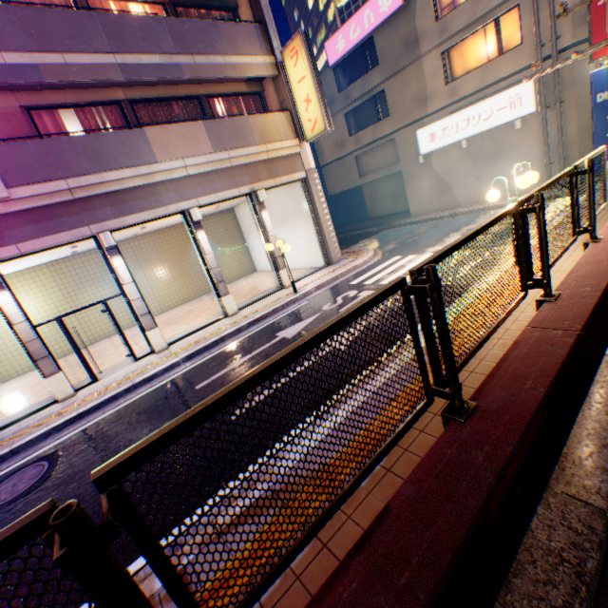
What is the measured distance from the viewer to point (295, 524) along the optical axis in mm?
3172

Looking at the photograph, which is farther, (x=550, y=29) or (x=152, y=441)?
(x=550, y=29)

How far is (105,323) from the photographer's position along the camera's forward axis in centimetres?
1579

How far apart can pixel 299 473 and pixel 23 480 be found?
6170mm

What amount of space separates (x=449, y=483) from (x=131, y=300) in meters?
10.6

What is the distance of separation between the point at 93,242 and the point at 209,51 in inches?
337

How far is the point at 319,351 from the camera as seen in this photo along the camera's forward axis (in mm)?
7238

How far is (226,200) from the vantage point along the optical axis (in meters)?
11.9

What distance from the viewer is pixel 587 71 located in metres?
13.2

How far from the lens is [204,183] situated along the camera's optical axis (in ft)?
36.5

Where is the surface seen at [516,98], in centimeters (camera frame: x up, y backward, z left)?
(1005, -1486, -1038)

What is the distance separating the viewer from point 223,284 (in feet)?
38.6

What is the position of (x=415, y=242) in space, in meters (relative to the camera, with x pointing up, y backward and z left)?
(2.99, -14.83, -5.44)

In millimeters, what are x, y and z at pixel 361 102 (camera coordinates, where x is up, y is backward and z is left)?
(14028, -21125, -3994)

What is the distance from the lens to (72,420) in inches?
305

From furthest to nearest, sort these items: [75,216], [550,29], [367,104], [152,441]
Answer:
[367,104] → [550,29] → [75,216] → [152,441]

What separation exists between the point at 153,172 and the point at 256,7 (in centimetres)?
822

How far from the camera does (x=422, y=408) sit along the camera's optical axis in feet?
8.39

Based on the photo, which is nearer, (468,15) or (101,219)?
(101,219)

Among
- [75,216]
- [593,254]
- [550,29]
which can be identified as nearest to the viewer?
[593,254]

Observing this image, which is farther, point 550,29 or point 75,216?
point 550,29

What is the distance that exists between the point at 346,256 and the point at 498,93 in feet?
36.5

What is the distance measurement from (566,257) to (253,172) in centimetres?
1056
